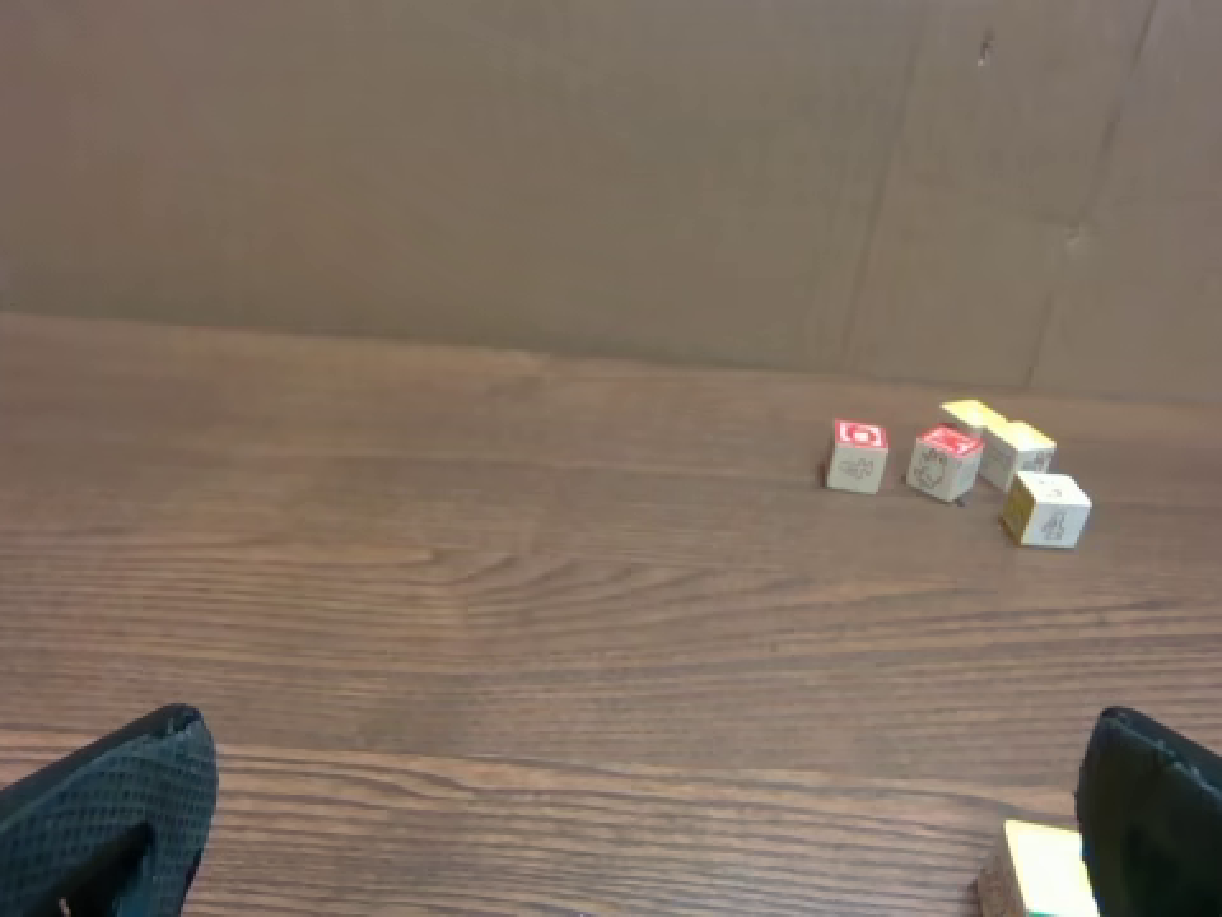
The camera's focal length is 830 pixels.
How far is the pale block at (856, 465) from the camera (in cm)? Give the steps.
True span ≈ 3.8 cm
Edges: (852, 489), (864, 424)
Span in pixels = sqrt((864 - 852)^2 + (489 - 424)^2) = 66 px
Depth = focal length * true span / span in pixels = 830 * 3.8 / 66 = 47.8 cm
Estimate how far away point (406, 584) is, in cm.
37.6
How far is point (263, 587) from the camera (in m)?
0.366
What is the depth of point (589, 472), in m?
0.475
